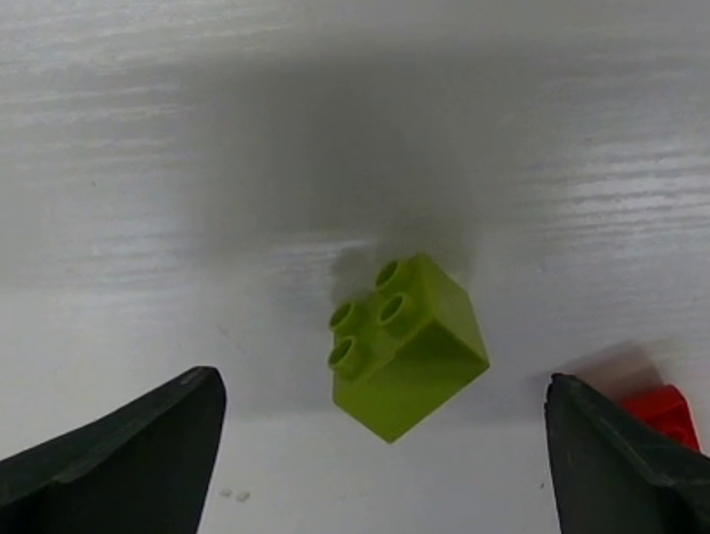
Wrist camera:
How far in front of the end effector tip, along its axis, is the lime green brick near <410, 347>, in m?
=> 0.006
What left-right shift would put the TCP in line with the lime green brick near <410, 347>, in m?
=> 0.007 right
